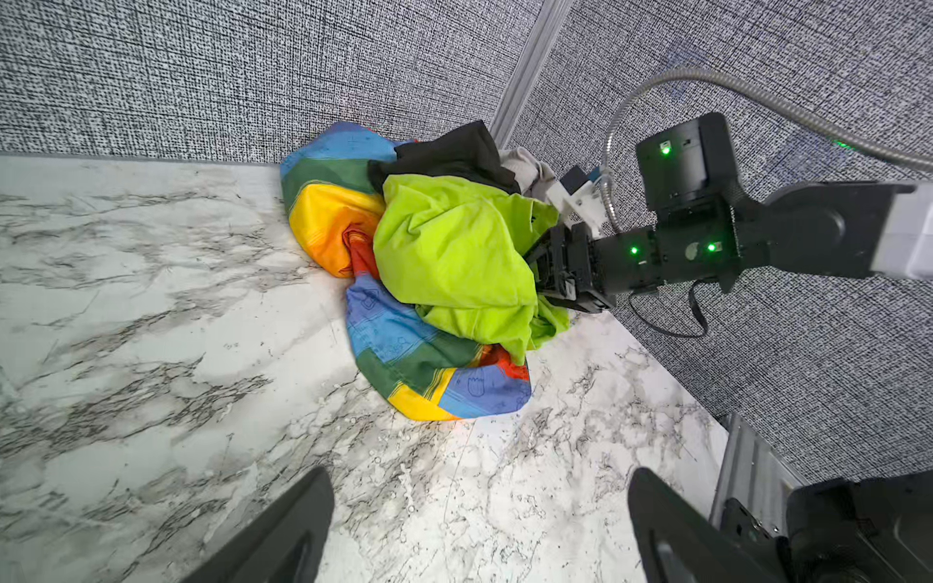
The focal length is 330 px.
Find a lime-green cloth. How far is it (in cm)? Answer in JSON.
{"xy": [458, 231], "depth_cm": 33.2}
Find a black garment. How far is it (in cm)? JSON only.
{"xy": [461, 154], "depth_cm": 41.6}
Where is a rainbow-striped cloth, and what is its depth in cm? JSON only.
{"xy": [442, 377], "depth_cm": 33.6}
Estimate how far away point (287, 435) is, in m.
0.268
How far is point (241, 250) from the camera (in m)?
0.364
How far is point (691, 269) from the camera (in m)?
0.284
